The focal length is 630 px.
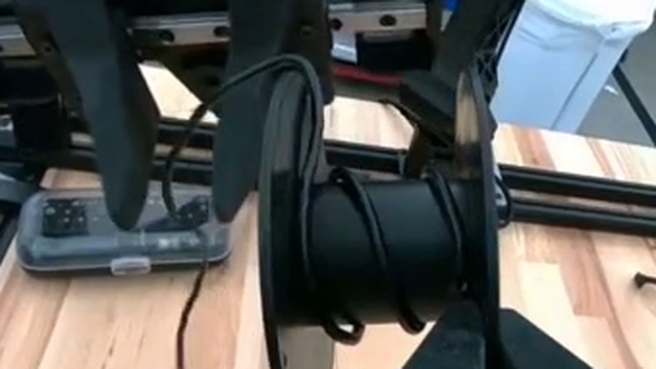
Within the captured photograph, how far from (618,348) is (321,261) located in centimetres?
51.6

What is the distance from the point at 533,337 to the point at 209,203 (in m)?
0.50

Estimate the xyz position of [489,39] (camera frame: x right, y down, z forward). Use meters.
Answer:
(0.141, -0.126, 0.535)

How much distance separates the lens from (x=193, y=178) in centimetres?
61.3

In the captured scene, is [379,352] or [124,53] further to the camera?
[379,352]

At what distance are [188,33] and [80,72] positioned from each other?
4.2 cm

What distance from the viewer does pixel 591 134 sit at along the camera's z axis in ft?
7.54

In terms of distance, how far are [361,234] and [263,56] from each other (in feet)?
0.32

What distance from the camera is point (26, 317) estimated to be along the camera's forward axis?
1.606 feet

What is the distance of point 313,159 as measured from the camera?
0.14m

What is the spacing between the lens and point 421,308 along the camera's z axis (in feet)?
0.41

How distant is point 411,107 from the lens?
57.5cm

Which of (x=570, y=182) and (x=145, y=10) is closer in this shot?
(x=145, y=10)

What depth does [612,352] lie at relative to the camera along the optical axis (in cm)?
53.7

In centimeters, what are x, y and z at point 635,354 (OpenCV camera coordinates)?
(28.7, 15.9, 53.8)

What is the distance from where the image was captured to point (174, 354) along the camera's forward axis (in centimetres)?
48.2

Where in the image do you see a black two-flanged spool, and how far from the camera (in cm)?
(388, 240), 12.5 cm

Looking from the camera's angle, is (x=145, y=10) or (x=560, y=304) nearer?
(x=145, y=10)
